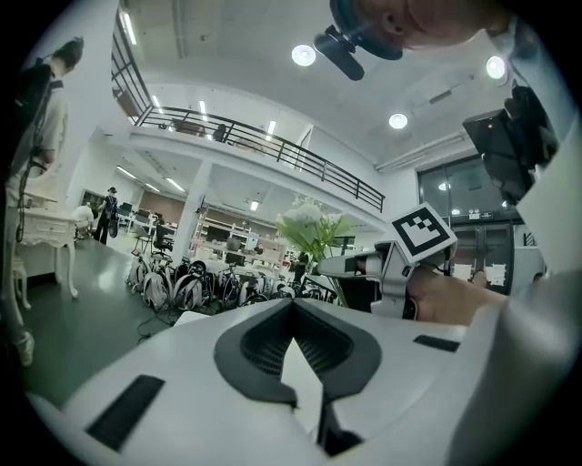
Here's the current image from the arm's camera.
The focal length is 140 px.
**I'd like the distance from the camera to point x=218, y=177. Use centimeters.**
320.1 cm.

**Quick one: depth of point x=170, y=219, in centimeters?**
584.5 cm.

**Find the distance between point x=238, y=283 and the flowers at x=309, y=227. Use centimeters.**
190.2 cm.

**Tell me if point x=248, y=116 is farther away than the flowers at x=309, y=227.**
Yes.

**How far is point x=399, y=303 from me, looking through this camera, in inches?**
4.9 in.

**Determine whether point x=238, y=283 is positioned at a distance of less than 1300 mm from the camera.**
No.

